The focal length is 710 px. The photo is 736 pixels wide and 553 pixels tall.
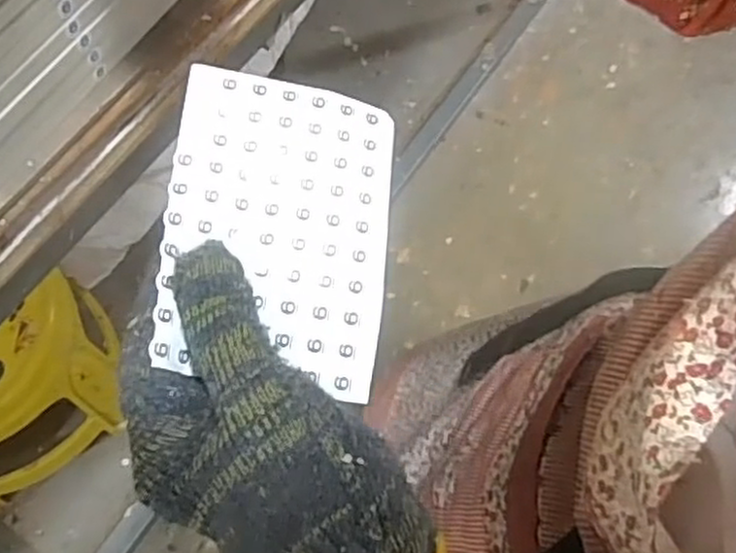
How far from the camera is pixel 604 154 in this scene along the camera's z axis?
137.2 centimetres

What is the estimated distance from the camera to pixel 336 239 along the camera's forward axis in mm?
270

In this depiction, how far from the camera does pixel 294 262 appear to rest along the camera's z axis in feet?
0.866

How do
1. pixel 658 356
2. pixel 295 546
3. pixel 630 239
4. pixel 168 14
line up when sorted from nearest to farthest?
1. pixel 295 546
2. pixel 658 356
3. pixel 168 14
4. pixel 630 239

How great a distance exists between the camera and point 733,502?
0.770 feet

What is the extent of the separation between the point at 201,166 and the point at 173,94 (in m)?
0.151

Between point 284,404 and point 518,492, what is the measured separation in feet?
0.669

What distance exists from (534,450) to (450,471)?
0.310ft

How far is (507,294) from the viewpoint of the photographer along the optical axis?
4.134 ft

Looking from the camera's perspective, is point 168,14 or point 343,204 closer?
point 343,204

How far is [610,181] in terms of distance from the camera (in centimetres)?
135.2

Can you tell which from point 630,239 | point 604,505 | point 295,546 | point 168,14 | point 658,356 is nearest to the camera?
point 295,546

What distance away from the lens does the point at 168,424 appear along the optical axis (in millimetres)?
224

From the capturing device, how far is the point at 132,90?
358mm

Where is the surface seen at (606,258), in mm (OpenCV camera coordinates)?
(404, -36, 1294)

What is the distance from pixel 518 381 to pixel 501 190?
912 mm

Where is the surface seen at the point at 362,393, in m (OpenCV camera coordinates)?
(-0.003, 0.042, 0.265)

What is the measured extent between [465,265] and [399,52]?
469mm

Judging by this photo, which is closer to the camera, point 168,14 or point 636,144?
point 168,14

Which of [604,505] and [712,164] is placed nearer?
[604,505]

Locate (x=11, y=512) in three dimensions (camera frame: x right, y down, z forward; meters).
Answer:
(-0.524, 0.343, 1.004)

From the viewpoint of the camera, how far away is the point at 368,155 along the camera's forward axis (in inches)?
11.21

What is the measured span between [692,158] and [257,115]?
1.289 meters
